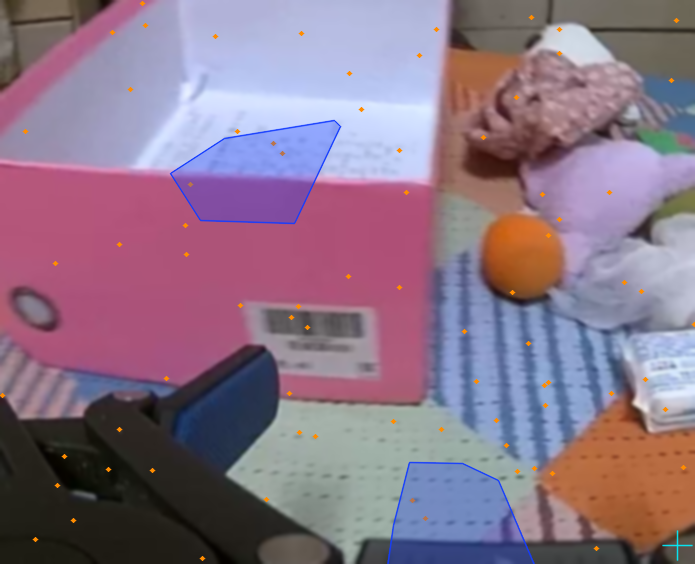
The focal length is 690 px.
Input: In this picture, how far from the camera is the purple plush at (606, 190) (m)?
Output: approx. 0.341 m
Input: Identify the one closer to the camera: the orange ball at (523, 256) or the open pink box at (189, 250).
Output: the open pink box
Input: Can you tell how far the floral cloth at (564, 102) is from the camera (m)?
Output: approx. 0.362 m
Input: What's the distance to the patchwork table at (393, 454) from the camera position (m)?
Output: approx. 0.265 m
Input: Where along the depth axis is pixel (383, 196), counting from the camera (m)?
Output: approx. 0.217 m
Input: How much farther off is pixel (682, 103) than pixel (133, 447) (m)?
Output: approx. 0.434 m
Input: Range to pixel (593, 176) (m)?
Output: approx. 0.350 m
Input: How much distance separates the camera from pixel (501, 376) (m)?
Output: approx. 0.294 m
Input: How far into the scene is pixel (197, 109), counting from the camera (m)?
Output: approx. 0.496 m
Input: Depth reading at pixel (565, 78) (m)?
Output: approx. 0.388 m
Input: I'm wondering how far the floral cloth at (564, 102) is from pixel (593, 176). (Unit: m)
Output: approx. 0.047 m
